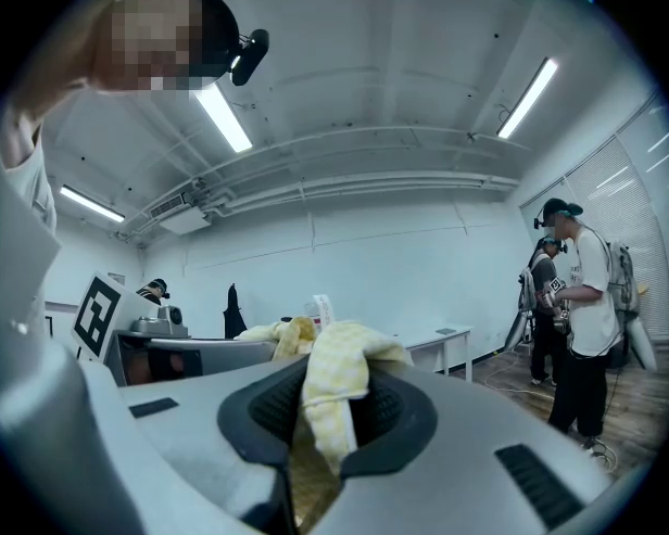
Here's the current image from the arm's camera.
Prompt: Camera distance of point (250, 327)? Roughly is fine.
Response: Approximately 2.1 m

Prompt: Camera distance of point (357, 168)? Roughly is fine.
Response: Approximately 2.4 m

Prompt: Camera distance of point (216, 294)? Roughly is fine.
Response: Approximately 2.2 m

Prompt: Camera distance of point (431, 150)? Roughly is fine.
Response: Approximately 2.3 m

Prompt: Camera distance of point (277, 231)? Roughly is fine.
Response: Approximately 2.3 m

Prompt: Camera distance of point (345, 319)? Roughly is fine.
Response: Approximately 2.0 m

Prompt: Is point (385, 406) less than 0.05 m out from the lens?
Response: No

